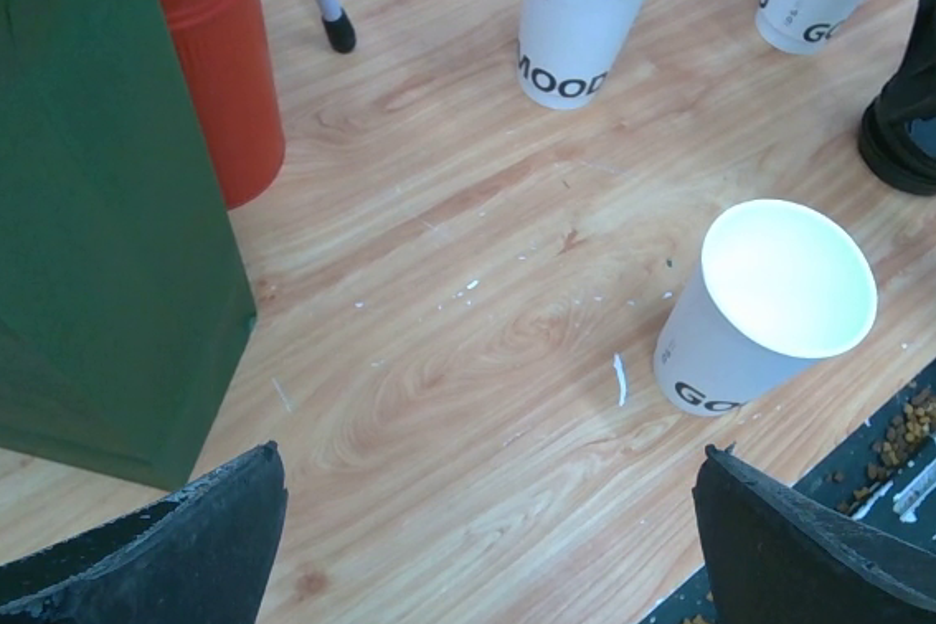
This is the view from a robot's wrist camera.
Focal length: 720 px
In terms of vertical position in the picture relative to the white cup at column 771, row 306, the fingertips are further down.
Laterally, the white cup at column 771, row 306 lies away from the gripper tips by 13.3 centimeters to the right.
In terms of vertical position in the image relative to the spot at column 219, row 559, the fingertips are further up.
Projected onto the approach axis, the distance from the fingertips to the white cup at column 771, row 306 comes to 16.2 centimeters.
